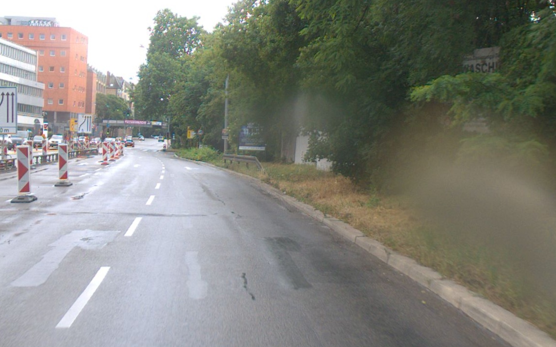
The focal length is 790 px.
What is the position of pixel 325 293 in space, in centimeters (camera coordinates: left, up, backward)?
(-47, -116, -809)

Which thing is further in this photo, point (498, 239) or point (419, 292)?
point (498, 239)

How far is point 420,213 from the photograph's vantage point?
13797 millimetres

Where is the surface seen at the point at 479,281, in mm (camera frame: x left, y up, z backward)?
(-2051, -1046, -8267)

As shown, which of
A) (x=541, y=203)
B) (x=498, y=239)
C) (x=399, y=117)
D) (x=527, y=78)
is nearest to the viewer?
(x=498, y=239)

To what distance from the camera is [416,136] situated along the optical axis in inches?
702

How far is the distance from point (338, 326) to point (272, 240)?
17.5ft

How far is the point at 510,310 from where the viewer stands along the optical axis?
6.93m

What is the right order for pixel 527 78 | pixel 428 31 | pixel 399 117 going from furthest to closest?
pixel 399 117 > pixel 428 31 > pixel 527 78

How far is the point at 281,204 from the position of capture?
1923 cm

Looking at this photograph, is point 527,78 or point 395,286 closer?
point 395,286

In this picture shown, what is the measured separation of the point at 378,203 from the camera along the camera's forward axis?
16.5 meters

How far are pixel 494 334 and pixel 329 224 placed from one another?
8.17 metres

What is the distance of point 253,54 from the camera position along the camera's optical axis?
94.5 ft

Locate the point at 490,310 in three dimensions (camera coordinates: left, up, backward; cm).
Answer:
(-184, -113, -703)

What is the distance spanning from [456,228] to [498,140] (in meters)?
1.54

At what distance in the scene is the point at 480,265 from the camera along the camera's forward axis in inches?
331

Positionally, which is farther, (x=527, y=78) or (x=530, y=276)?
(x=527, y=78)

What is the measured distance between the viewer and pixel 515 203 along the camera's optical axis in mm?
12829

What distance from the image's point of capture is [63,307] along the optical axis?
7124 millimetres

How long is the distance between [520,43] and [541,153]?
2.59 m

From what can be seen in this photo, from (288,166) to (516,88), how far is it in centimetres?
2195

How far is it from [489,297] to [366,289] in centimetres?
137
